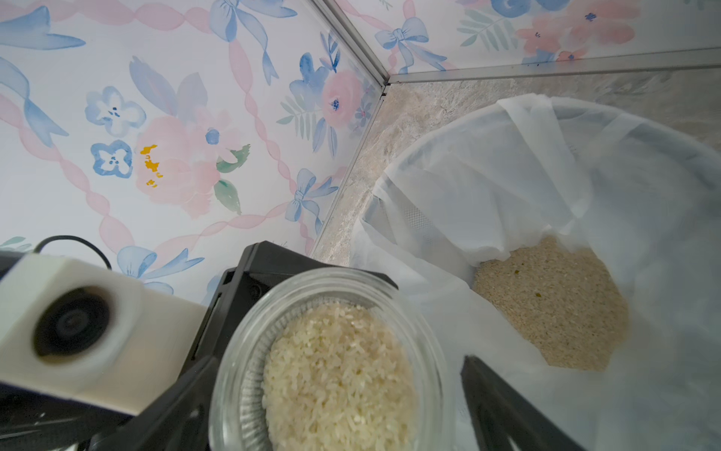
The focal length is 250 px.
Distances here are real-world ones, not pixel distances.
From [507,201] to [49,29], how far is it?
0.637m

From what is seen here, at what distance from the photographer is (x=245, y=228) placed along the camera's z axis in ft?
2.086

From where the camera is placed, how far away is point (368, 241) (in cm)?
25.1

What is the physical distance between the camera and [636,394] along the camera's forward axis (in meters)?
0.284

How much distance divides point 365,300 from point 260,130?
58.6 cm

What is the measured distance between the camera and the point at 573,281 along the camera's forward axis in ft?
1.033

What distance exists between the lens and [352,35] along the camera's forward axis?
63.7 cm

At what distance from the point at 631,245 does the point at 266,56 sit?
64.3 cm

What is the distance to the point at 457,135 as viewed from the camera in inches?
8.34

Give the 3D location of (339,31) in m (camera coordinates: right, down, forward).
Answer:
(-0.012, -0.447, 0.623)

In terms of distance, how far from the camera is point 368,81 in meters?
0.744

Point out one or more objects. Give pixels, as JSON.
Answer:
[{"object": "open glass jar", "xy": [331, 363]}]

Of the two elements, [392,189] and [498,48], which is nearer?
[392,189]

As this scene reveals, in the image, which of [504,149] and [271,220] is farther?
[271,220]

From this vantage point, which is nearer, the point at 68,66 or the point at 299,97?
the point at 68,66

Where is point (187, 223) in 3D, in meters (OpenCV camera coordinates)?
(-0.340, -0.005, 0.549)

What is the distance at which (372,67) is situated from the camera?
0.702m

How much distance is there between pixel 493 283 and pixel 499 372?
0.136 m
